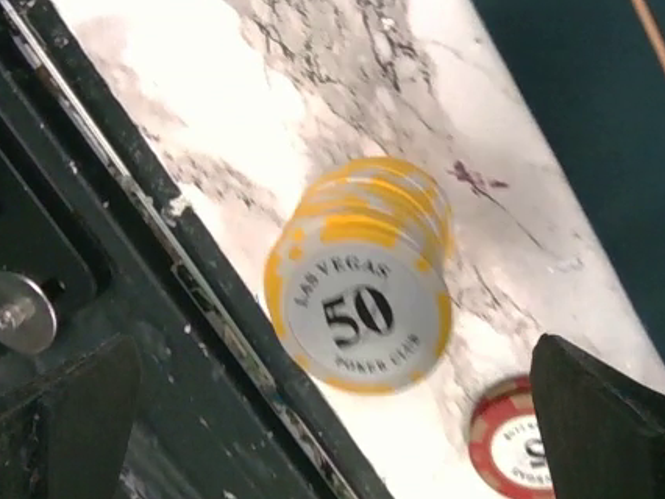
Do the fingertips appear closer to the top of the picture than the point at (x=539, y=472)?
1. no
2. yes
2

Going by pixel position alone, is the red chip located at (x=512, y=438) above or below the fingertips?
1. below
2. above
1

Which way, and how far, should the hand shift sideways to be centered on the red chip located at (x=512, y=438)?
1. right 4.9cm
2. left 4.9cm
1

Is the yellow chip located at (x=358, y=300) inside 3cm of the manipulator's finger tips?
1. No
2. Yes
2

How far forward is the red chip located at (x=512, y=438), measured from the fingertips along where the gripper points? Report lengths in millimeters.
5mm

